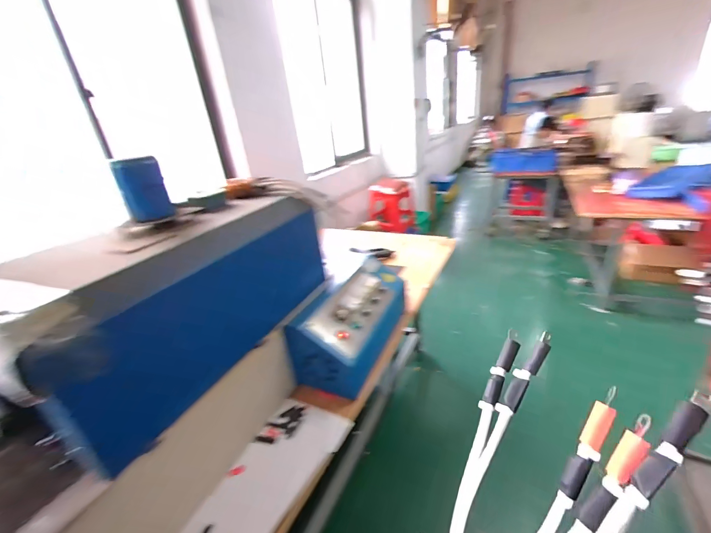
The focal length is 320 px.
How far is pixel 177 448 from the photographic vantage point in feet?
2.151

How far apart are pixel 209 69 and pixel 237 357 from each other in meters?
1.707

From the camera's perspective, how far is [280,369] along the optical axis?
35.79 inches

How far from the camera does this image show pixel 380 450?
1729mm

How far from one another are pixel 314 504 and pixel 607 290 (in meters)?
2.396

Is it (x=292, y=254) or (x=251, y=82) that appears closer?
(x=292, y=254)

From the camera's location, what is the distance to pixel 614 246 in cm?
228.1

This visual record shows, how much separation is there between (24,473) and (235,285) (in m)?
0.496

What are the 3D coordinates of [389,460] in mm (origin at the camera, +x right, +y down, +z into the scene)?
(178, 1035, 1727)

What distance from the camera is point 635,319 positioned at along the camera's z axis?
2249mm

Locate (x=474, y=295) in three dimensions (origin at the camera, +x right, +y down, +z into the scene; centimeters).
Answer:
(98.6, 24.0, 269.0)

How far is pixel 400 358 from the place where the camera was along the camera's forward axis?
6.174 ft

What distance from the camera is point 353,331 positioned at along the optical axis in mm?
961

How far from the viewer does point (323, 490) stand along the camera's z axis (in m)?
1.226

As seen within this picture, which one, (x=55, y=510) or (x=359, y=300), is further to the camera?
(x=359, y=300)

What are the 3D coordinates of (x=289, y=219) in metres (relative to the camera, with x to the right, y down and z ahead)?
(-0.179, -0.125, 0.878)

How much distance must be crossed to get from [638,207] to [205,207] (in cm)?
260.2

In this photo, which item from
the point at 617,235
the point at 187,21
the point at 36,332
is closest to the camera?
the point at 36,332

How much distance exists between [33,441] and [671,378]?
3.055 metres

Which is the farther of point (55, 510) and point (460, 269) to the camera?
point (460, 269)

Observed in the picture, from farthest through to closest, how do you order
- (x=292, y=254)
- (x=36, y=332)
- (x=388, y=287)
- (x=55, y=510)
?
1. (x=388, y=287)
2. (x=292, y=254)
3. (x=55, y=510)
4. (x=36, y=332)

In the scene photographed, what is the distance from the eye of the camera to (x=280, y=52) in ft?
7.080

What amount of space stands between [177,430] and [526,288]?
2635mm
